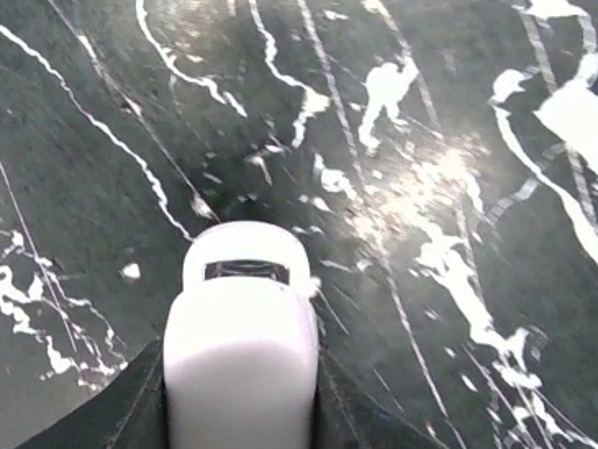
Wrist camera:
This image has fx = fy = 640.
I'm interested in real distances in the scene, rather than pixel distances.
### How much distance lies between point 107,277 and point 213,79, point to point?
roughly 6.1 cm

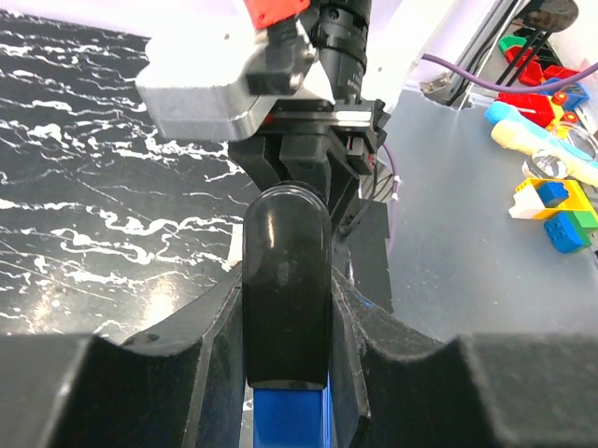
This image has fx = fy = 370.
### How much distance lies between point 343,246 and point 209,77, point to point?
roughly 41.3 cm

